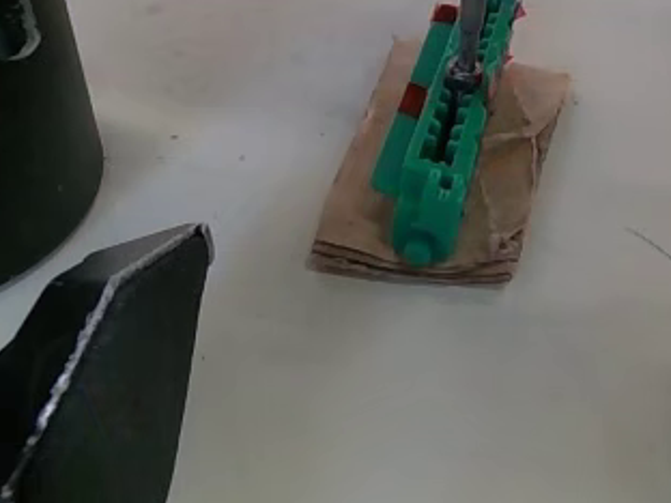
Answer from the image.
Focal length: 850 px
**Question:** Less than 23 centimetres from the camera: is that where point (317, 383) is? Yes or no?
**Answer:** Yes

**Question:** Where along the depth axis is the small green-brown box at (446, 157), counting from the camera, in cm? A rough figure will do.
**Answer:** 11 centimetres

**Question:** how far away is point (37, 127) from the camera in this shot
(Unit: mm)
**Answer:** 106 millimetres

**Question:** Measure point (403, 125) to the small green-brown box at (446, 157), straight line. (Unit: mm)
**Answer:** 8 millimetres

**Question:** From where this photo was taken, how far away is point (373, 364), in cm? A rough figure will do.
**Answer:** 10 centimetres

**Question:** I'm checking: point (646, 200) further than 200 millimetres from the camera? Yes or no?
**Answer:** No

